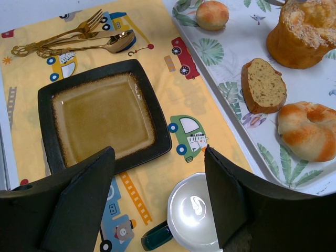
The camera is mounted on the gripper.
Left/right offset of the white mug at column 202, row 212 with respect to the end effector?
(A) 5.8 cm right (B) 5.8 cm left
Answer:
A
Which way is the dark square plate at column 100, row 115, left or right of the gripper jaws?
(A) left (B) right
Answer:
A
Is the dark square plate at column 100, row 115 beyond where the jaws end up after a 30 cm advance along their pointing direction?
(A) Yes (B) No
Answer:
B
What distance along the pointing axis separates the jaws from the white mug at column 202, row 212?
(A) 1.6 cm (B) 3.3 cm
Answer:
A
